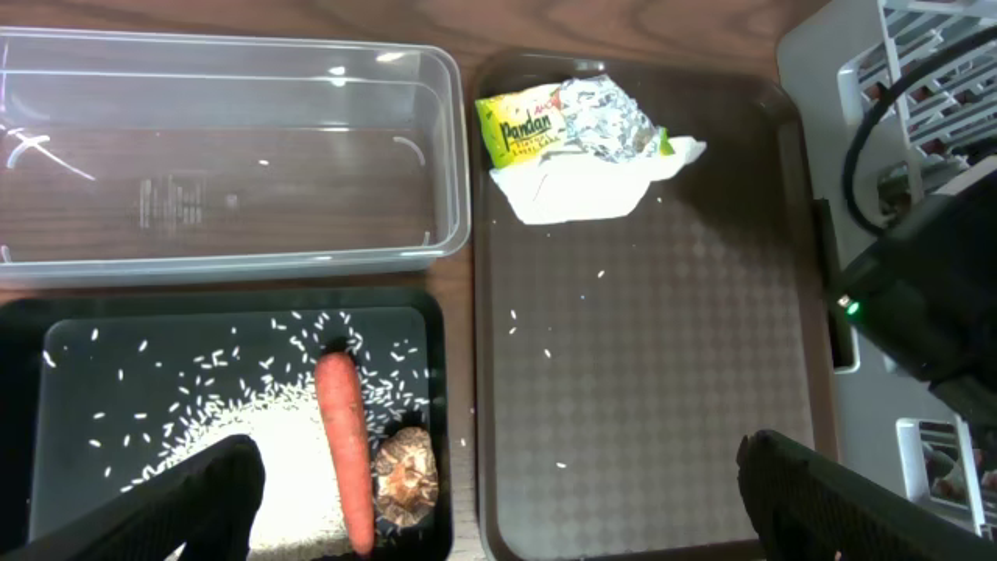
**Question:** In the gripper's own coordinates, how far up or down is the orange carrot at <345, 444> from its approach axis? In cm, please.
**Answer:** down: 16.7 cm

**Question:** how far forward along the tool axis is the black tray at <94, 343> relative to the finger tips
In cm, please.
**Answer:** 20.7 cm

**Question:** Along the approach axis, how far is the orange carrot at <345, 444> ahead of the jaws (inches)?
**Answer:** 6.9 in

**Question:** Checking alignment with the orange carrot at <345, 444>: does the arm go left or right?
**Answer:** left

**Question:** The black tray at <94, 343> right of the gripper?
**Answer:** no

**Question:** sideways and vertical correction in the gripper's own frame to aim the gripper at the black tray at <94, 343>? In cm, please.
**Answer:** left: 26.9 cm, down: 11.0 cm

